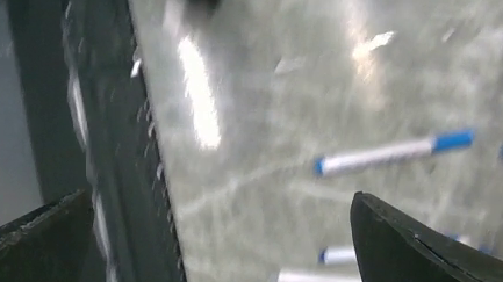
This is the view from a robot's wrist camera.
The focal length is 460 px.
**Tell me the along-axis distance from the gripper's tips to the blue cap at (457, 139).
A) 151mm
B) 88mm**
A

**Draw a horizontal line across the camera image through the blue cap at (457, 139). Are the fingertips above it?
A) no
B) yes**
A

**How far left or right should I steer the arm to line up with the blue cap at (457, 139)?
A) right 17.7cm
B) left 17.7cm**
A

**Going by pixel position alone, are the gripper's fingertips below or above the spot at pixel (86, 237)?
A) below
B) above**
B

